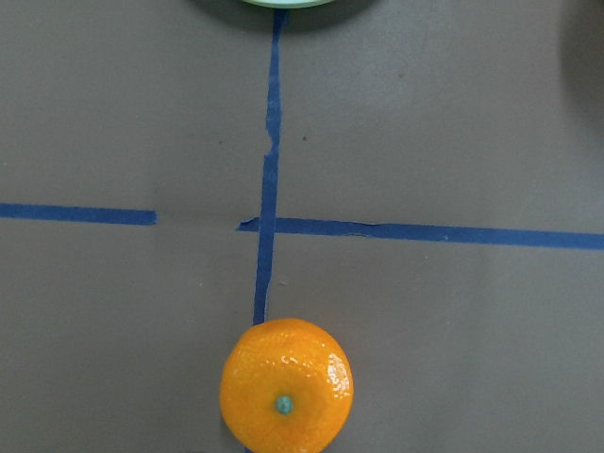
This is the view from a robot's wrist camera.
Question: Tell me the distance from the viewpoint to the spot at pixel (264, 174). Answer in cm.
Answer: Approximately 28.3 cm.

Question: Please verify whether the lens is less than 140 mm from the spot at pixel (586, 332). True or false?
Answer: False.

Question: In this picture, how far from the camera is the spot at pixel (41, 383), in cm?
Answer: That's 28.0 cm.

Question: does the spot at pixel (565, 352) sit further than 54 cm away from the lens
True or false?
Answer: False.

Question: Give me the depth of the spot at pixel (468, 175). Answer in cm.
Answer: Its depth is about 27.8 cm.

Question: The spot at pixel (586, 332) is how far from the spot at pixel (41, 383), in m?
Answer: It's about 0.346 m.

